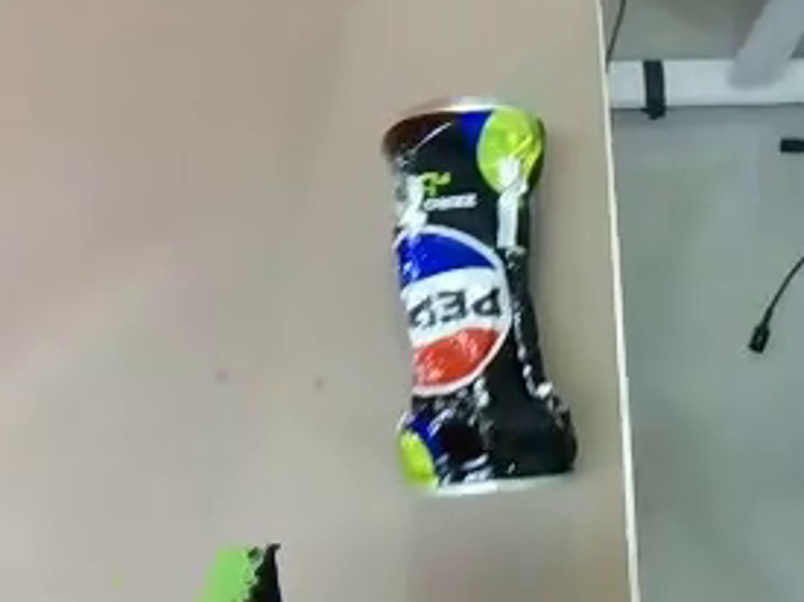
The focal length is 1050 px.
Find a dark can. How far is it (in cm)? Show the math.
Position in the image: (463, 296)
Opposite edges: (453, 104), (492, 487)
Span in pixels = √((492 − 453)² + (487 − 104)²) = 385 px
Physical span ≈ 10.8 cm
Distance from the camera = focal length × physical span ÷ span in pixels = 1050 × 10.8 ÷ 385 = 29.5 cm
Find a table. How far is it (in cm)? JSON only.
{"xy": [51, 270], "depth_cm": 33.1}
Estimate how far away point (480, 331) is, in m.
0.28
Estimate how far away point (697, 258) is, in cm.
122.2
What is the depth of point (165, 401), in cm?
32.3
